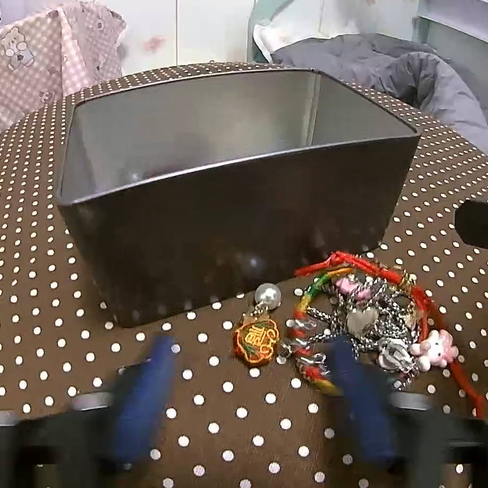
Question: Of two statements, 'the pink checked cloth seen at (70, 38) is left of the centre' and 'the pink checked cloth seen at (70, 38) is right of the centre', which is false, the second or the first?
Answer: The second

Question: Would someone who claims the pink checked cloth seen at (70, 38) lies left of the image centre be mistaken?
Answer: No

